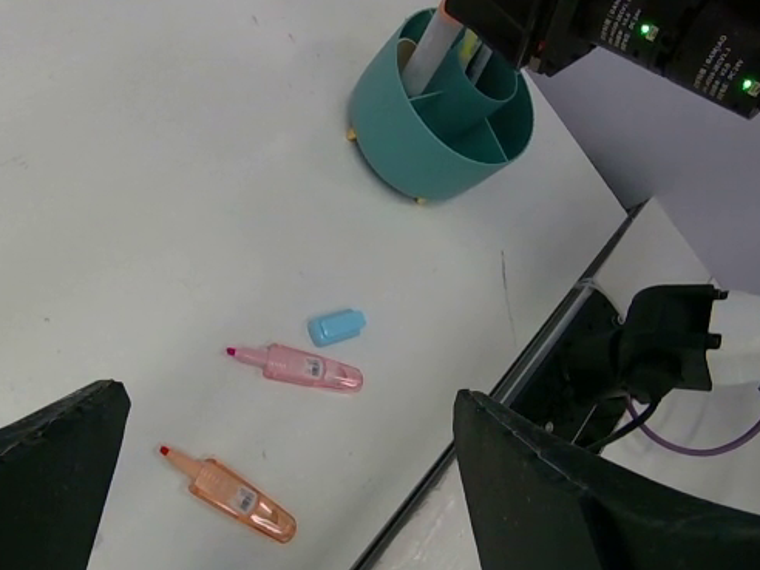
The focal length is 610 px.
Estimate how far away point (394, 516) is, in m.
0.493
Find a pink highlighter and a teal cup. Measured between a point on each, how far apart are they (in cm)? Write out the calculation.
Pink highlighter: pixel (298, 368), depth ≈ 46.5 cm
Teal cup: pixel (419, 149), depth ≈ 49.1 cm
Gap in the image plane ≈ 20.1 cm
Depth gap = 49.1 − 46.5 = 2.6 cm
Distance = √(gap in the image plane² + depth gap²) = √(20.1² + 2.6²) = 20.3 cm
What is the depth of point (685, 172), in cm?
70.5
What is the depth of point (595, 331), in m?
0.632
